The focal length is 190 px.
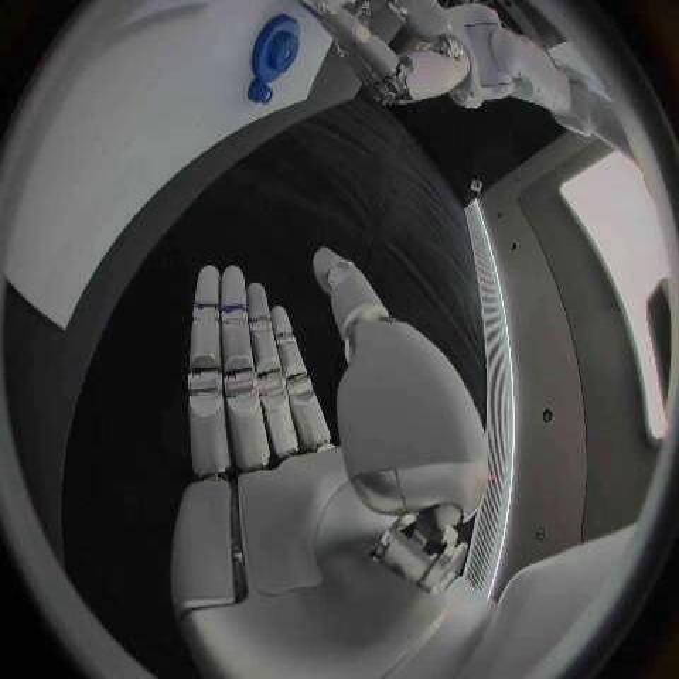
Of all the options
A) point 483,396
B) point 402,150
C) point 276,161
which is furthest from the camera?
point 402,150

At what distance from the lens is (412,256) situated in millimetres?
1147

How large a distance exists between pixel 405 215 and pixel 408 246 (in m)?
0.258

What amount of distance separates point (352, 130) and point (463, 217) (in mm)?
2042

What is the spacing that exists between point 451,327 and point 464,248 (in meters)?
1.234

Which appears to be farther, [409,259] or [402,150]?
[402,150]

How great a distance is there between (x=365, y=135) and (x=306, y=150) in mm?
810

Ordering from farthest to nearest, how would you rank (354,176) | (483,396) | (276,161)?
(483,396) > (354,176) > (276,161)

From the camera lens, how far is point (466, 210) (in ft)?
8.363

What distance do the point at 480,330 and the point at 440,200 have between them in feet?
4.215

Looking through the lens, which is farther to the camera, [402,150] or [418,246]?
[402,150]

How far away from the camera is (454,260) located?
61.19 inches

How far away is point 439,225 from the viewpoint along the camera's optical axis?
1.562 m

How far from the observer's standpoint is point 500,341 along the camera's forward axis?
1.431 meters

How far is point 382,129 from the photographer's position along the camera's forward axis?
1525mm

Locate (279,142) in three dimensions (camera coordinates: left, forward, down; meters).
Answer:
(0.301, 0.814, -0.874)

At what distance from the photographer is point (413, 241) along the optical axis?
1.207 metres

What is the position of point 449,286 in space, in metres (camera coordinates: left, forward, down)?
(-0.921, 1.345, -0.341)

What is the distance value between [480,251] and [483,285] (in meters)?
0.531

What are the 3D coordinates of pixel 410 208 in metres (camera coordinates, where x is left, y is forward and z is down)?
(-0.614, 1.317, -0.837)

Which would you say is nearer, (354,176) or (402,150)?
(354,176)

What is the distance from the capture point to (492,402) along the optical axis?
1262 mm

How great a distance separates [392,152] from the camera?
146.8 centimetres
